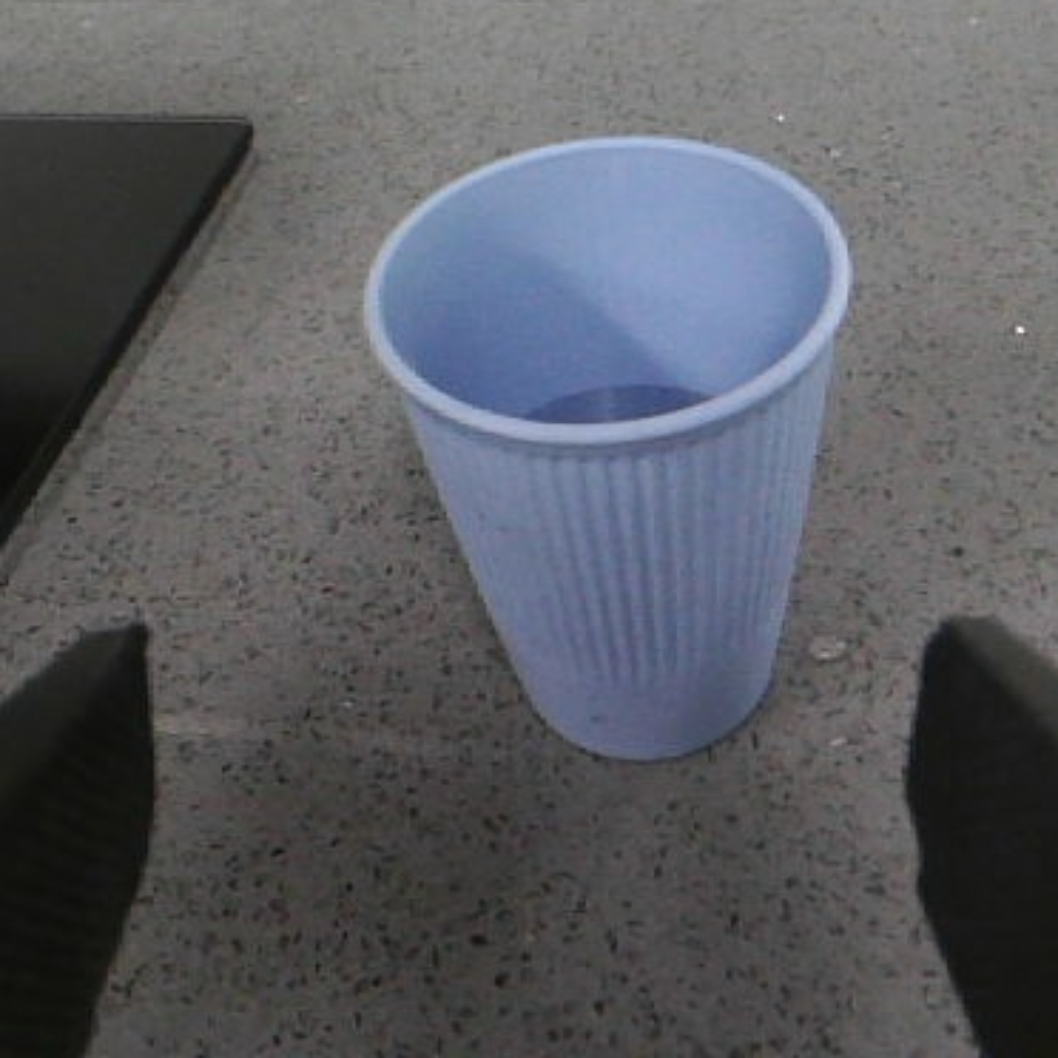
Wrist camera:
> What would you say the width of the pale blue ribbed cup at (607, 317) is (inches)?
2.8 in
